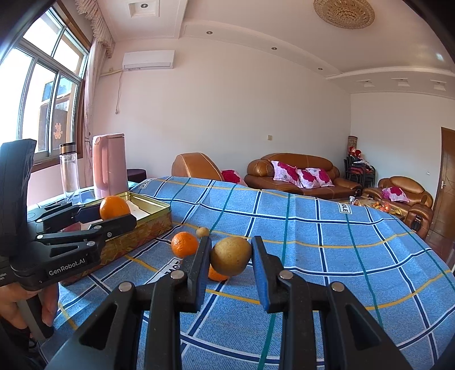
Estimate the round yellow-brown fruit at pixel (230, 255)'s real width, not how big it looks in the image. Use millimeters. 24 millimeters
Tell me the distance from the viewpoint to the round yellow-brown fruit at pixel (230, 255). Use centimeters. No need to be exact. 10 centimeters
